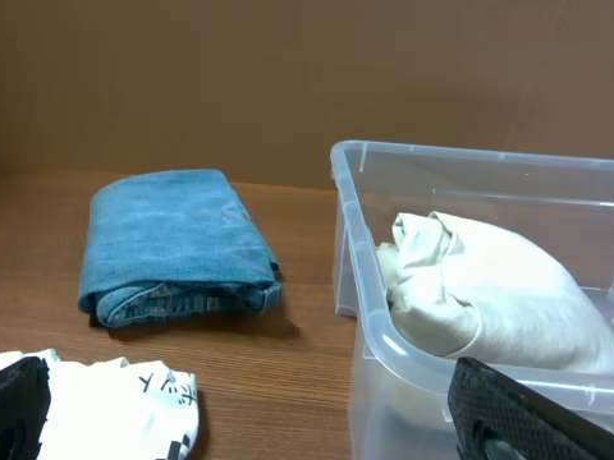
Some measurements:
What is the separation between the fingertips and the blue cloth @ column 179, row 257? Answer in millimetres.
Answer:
270 millimetres
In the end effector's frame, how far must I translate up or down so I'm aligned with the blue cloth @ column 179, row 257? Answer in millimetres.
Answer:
106 millimetres down
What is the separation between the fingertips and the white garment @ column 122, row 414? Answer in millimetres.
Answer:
182 millimetres
